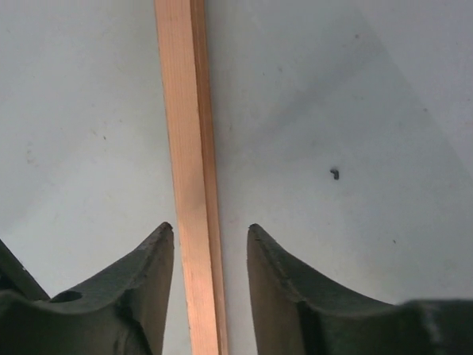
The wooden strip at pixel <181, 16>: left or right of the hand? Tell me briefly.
I'm going with left.
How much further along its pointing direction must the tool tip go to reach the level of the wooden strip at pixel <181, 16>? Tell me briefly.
Something like 0.063 meters.
